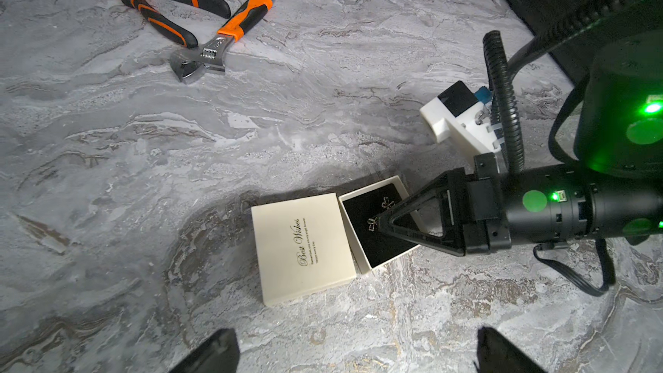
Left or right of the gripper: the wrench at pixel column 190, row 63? left
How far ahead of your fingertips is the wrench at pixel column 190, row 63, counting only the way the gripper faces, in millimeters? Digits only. 277
